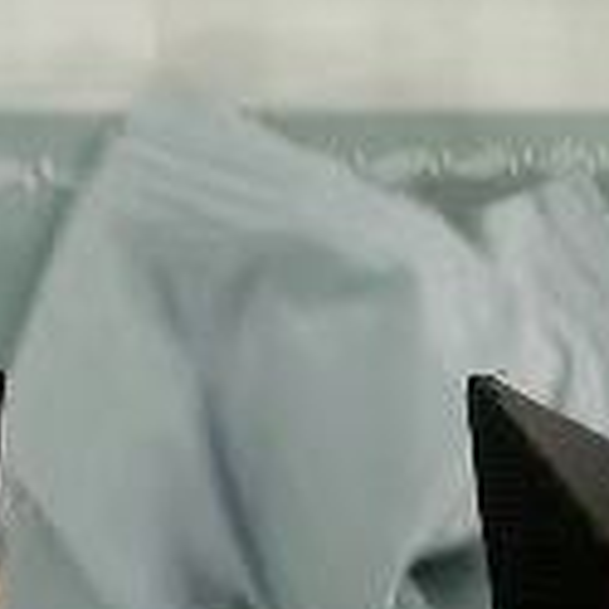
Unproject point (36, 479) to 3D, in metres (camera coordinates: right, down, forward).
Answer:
(-0.074, 0.048, 0.323)

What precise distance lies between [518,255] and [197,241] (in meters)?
0.12

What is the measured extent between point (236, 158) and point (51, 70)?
0.06 m

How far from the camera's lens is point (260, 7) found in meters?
0.36

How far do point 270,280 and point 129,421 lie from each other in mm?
61

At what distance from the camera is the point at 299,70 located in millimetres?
363

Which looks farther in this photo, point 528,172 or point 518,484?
point 528,172

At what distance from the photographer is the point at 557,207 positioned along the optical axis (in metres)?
0.42

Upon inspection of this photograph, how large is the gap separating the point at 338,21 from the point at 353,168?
47mm

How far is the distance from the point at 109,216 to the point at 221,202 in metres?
0.04

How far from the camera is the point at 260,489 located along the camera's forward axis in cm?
35.3

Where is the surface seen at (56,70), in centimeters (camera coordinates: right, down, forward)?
(-7.0, -6.6, 32.3)

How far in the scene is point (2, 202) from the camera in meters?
0.32

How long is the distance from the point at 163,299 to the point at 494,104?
14.0cm

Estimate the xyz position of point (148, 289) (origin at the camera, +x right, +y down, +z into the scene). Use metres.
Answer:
(-0.045, -0.004, 0.339)

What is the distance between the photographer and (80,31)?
327mm

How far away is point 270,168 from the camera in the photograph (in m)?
0.36

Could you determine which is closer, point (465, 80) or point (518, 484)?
point (518, 484)

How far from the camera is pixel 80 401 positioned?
329 millimetres

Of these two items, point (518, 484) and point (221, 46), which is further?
point (221, 46)

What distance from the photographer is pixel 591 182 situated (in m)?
0.43
